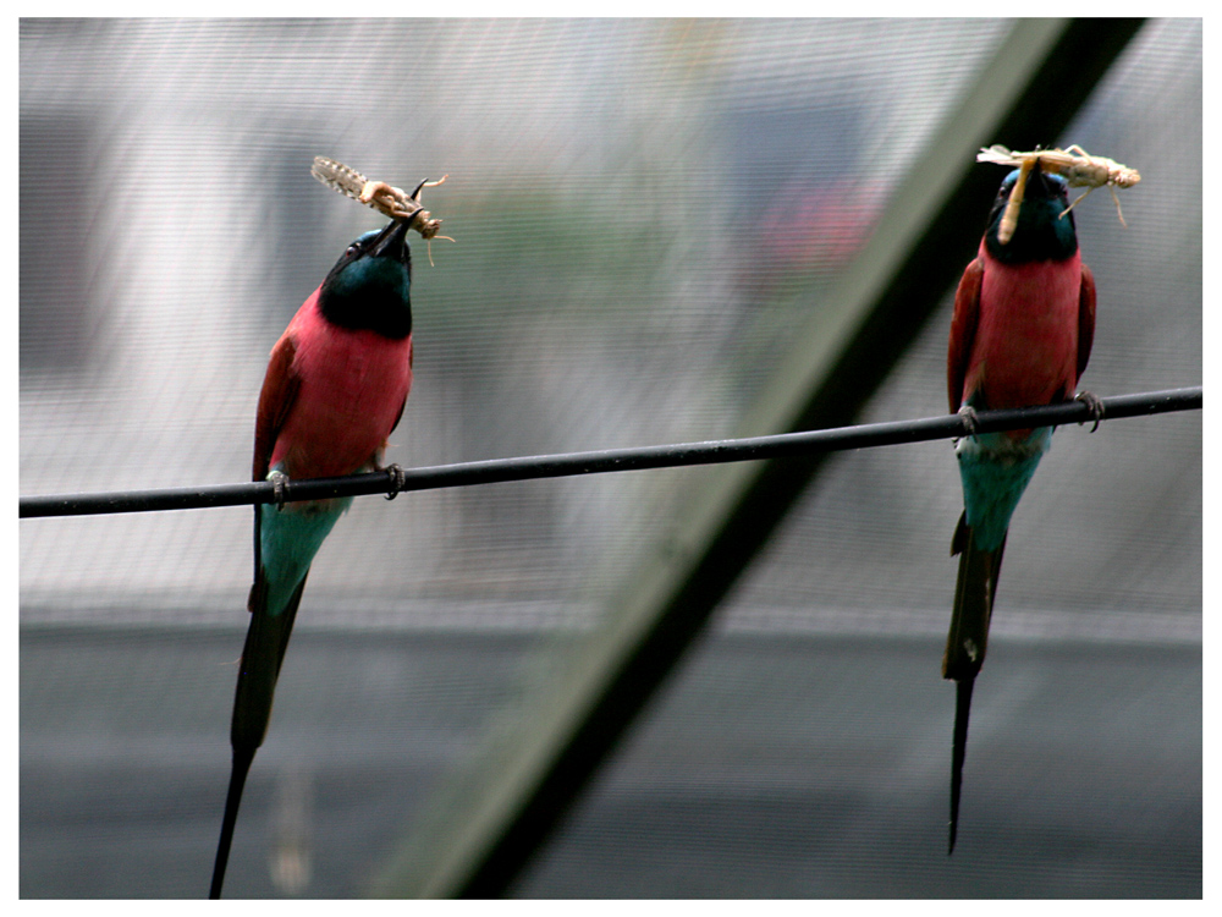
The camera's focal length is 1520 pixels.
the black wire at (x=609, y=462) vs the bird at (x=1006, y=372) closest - the black wire
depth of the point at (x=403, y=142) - 101.4 centimeters
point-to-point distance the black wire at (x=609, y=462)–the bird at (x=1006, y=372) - 28.7 centimeters
